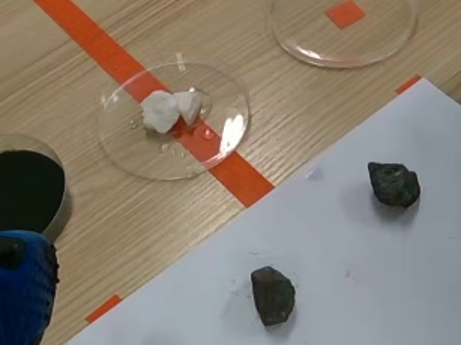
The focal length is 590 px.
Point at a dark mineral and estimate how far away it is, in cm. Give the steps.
Location: (394, 182)
Edges: (371, 184), (419, 187)
Apparent span = √((419 − 371)² + (187 − 184)²) = 48 px
Real span ≈ 2.4 cm
Distance from the camera = focal length × real span / apparent span = 590 × 2.4 / 48 = 29.5 cm
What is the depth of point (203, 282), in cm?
29.8
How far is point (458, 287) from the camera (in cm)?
28.1
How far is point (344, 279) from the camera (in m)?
0.290
